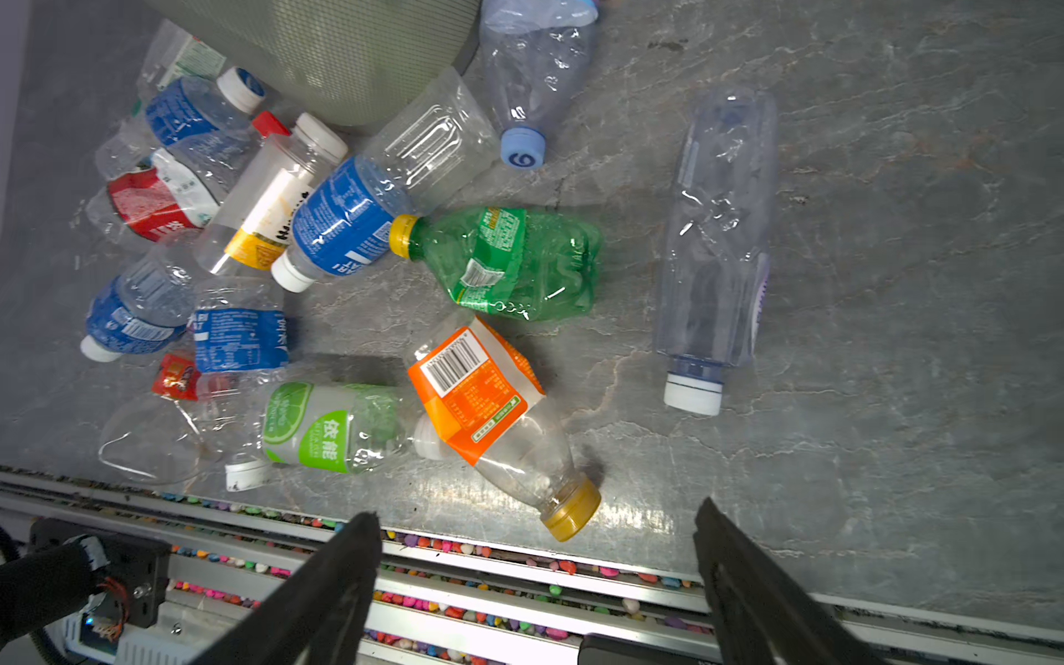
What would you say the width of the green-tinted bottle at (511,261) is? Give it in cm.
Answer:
7.5cm
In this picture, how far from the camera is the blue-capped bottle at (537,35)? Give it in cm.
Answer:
26.9cm
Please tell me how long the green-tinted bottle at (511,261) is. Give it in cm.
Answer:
15.0cm
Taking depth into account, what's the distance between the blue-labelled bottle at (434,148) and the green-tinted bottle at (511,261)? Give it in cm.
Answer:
9.4cm
